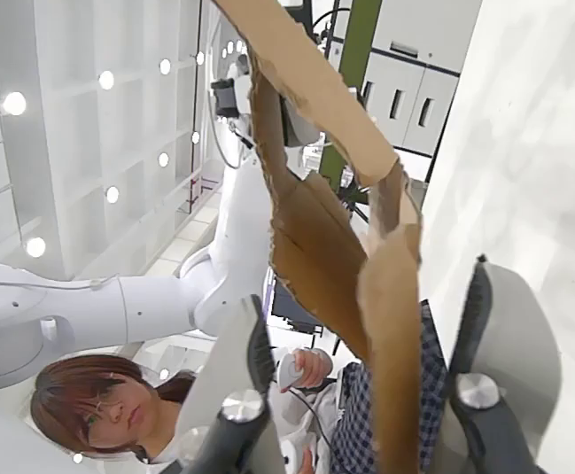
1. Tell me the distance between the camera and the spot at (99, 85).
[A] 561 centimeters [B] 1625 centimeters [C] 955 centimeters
A
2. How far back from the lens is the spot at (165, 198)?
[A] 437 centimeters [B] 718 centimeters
B
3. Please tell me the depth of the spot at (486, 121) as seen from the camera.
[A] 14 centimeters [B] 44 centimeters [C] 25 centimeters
B
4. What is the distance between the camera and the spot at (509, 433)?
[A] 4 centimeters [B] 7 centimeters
B
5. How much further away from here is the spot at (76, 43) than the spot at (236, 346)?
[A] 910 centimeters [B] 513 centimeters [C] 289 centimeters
B
